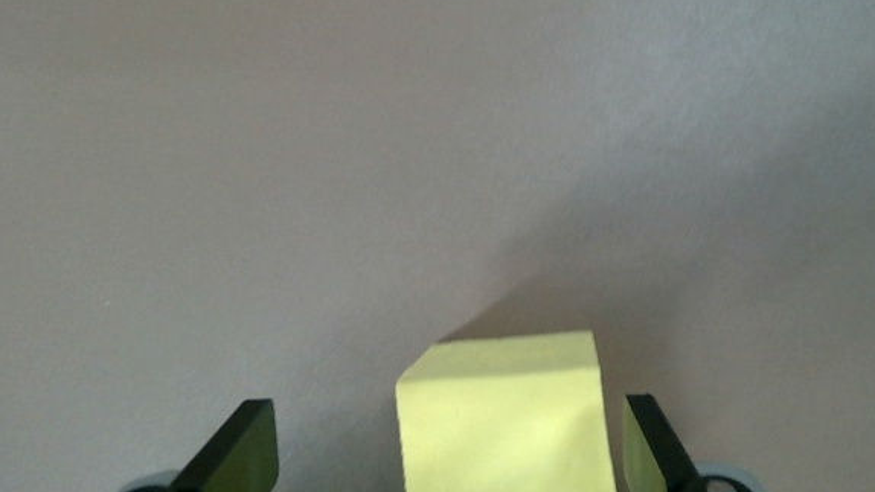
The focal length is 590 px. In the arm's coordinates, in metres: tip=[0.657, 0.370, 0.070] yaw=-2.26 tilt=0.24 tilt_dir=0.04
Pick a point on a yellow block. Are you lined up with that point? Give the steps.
Yellow block: pixel (503, 445)
Going straight down, the gripper lands at: (464, 388)
Error right in the image ≈ 0.012 m
Error up in the image ≈ -0.017 m
Image right, in the arm's axes = (cos(yaw), sin(yaw)) = (cos(-2.26), sin(-2.26)) = (-0.636, -0.772)
Image up, in the arm's axes = (-sin(yaw), cos(yaw)) = (0.772, -0.636)
Move = error right · image right + error up · image up = 0.012 · (-0.636, -0.772) + (-0.017) · (0.772, -0.636) = (-0.021, 0.002) m
New position = tip + move = (0.657, 0.370) + (-0.021, 0.002) = (0.636, 0.372) m
Distance to move = √((-0.021)² + 0.002²) = 0.021 m
Lined up (within 0.02 m)? 0.021 ≥ 0.02, so no
